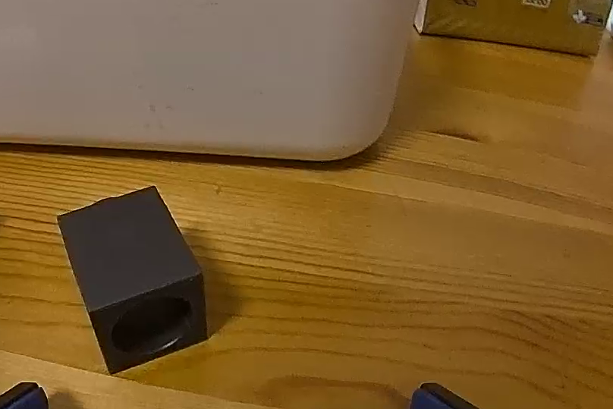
Prompt: how long is the black charger block
[A] 2.3 cm
[B] 3.4 cm
[C] 1.6 cm
[D] 5.0 cm
Response: D

Prompt: narrower than 2 cm, the black charger block?
[A] No
[B] Yes
Response: A

